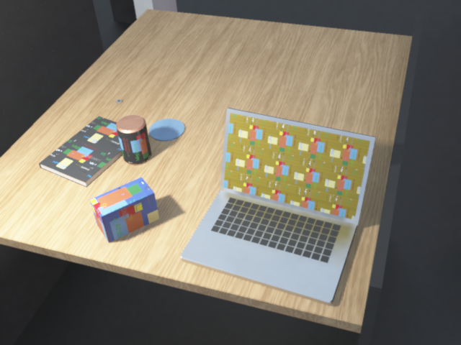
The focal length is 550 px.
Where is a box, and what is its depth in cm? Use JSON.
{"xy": [124, 209], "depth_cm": 118.1}
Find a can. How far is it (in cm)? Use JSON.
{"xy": [134, 139], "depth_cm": 135.1}
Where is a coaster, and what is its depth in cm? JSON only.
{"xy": [166, 129], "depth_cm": 150.9}
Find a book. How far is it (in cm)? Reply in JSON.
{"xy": [86, 153], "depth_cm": 142.7}
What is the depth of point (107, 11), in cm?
425.7
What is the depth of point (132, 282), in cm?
226.9
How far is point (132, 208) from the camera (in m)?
1.193
